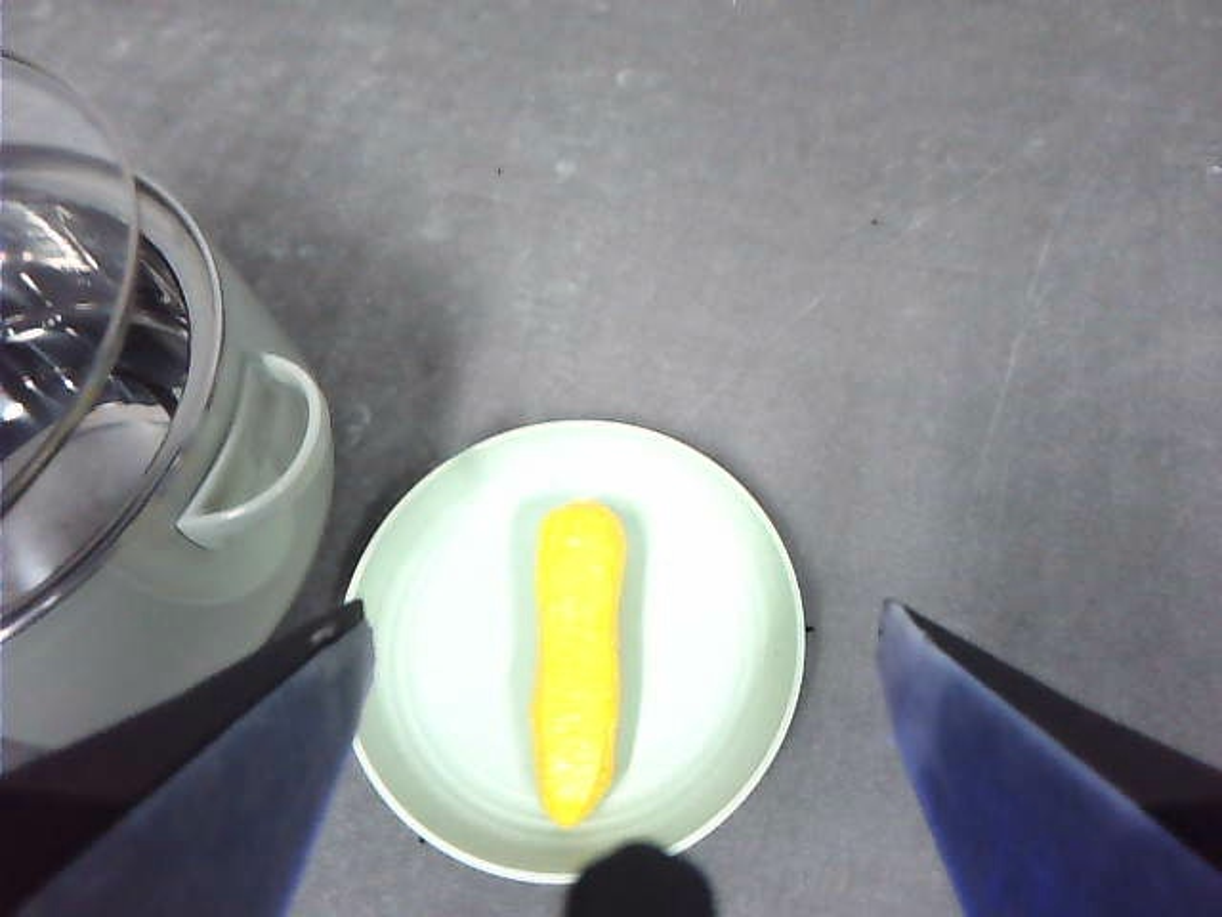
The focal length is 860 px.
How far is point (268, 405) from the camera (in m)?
0.327
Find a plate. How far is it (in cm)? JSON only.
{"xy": [726, 633], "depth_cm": 38.5}
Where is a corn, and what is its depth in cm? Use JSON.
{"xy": [577, 652], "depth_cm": 35.0}
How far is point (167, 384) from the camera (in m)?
0.415
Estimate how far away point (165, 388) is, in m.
0.417
